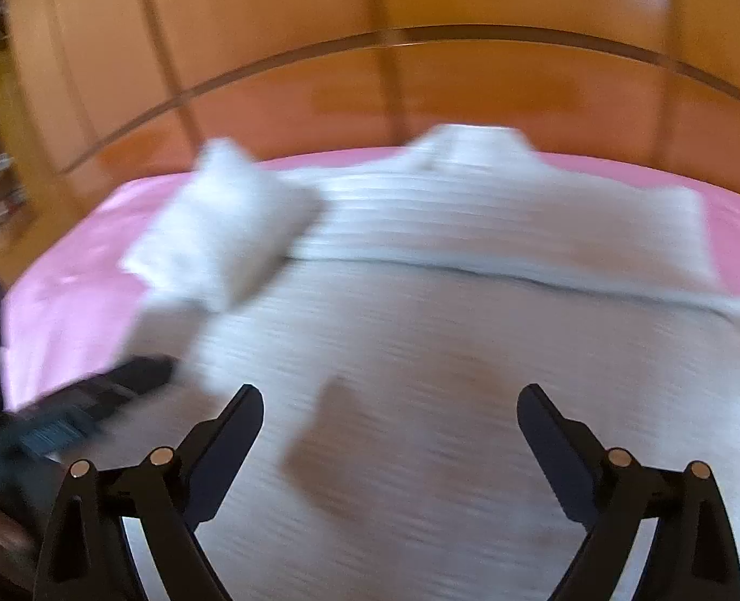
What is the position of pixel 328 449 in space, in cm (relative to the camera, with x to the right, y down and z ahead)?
(-1.8, 6.1, 12.6)

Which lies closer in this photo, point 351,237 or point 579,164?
point 351,237

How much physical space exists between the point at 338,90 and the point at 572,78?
0.299 meters

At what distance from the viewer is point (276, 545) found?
0.321 feet

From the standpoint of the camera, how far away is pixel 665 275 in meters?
0.131

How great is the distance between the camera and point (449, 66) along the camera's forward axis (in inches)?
12.42

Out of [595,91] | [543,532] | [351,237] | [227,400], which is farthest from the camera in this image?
[595,91]

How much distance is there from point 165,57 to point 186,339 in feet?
1.716

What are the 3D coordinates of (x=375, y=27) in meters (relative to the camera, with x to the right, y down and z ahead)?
(0.002, -0.330, 0.299)

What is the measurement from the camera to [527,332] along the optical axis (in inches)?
5.70

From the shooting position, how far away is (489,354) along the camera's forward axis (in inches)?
5.59

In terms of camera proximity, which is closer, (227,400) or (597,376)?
(597,376)

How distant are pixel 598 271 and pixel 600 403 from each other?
0.073m

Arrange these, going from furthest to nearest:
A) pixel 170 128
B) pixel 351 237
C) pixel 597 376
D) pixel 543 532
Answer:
pixel 170 128
pixel 351 237
pixel 597 376
pixel 543 532

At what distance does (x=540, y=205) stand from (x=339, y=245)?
14.6 cm

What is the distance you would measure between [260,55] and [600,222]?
46.2 centimetres

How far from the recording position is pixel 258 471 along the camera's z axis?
0.122 m

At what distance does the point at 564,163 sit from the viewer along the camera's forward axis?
12.26 inches

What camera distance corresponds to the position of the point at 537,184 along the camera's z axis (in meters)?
0.235

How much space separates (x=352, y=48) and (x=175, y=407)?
0.421 m

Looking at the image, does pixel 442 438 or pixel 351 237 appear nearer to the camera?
pixel 442 438

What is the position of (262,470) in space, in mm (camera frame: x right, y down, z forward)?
(-46, 72, 122)

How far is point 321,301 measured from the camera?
189mm
